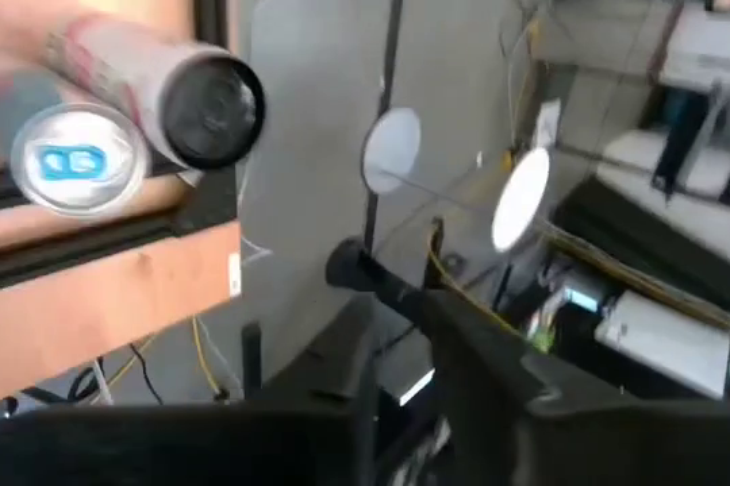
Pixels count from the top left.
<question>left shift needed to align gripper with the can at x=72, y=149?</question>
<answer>Yes.</answer>
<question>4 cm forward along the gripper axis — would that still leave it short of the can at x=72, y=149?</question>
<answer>Yes.</answer>
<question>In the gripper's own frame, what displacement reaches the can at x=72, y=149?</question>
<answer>Left by 12.9 cm, up by 2.7 cm and forward by 8.8 cm.</answer>
